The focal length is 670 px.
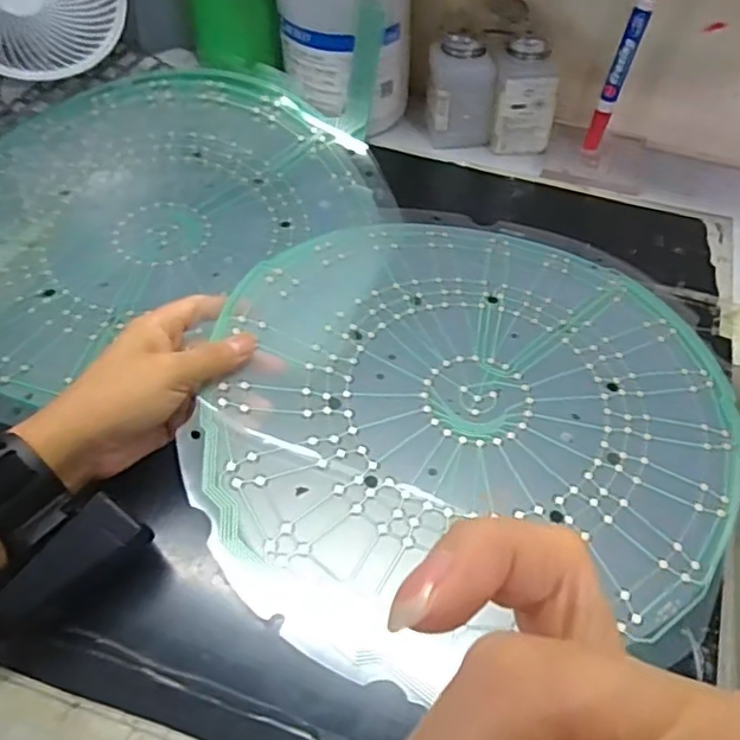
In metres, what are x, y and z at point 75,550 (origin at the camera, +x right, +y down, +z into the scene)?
(-0.143, 0.088, 0.343)

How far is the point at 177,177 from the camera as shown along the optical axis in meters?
0.574

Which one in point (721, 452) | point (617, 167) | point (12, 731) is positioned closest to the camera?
point (12, 731)

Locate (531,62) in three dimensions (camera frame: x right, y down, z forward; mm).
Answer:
(139, -263, 565)

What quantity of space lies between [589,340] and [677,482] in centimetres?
12.0

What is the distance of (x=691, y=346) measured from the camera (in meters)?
0.470

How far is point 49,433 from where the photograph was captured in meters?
0.349

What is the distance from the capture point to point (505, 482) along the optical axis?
401 millimetres

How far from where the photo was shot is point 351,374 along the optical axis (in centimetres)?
44.5

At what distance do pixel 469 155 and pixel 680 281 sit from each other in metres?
0.223

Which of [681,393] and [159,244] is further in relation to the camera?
[159,244]

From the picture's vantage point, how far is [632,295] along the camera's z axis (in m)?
0.501

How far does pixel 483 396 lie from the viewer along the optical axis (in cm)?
44.3

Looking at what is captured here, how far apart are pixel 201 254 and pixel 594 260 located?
310mm

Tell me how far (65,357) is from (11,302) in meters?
0.063

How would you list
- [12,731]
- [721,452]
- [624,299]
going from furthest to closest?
[624,299] → [721,452] → [12,731]

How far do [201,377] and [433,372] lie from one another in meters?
0.152

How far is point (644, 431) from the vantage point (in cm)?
42.5

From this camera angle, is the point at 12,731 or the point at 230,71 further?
the point at 230,71

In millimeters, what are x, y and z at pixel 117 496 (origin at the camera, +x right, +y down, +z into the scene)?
(-136, 68, 379)

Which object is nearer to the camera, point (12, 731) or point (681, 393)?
point (12, 731)

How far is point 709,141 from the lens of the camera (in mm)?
608

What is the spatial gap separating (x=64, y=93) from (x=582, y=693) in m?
0.654
